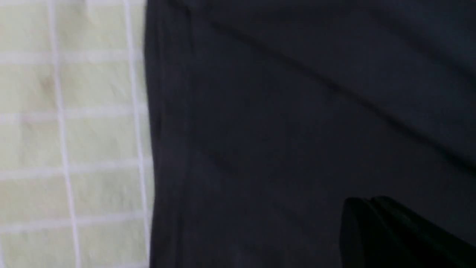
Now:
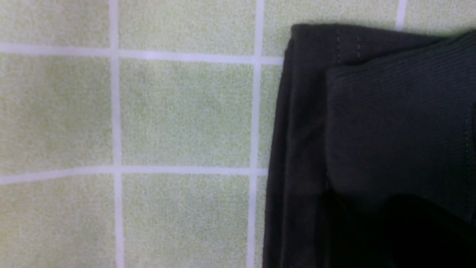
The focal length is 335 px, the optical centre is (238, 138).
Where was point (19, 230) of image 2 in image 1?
out of view
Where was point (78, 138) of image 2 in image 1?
out of view
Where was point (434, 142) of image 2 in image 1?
out of view
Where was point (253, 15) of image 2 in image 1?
out of view
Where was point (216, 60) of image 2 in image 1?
out of view
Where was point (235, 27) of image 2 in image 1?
out of view
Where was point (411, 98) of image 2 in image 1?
out of view
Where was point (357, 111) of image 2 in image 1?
out of view
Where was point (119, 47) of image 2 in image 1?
out of view
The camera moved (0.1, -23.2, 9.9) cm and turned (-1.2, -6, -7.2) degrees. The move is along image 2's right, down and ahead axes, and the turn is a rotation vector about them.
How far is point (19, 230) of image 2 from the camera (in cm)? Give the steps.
In image 1: out of view, so can't triangulate
Depth: about 11.5 cm
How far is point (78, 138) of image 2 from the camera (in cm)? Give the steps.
In image 1: out of view, so can't triangulate
Depth: about 11.0 cm
